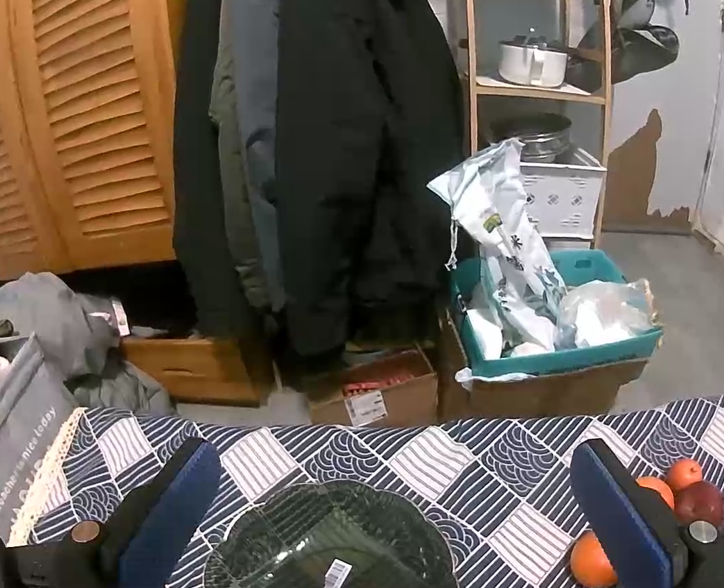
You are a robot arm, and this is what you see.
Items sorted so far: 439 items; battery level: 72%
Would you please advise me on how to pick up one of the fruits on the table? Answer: Grip it gently to avoid bruising.
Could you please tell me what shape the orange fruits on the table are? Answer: They are round.
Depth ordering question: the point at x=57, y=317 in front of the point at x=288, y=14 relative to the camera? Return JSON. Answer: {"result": false}
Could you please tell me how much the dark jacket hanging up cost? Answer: Sorry, the photo can't show its price.
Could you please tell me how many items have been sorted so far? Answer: 439 items.
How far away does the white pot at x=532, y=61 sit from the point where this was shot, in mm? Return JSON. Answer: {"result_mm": 714}
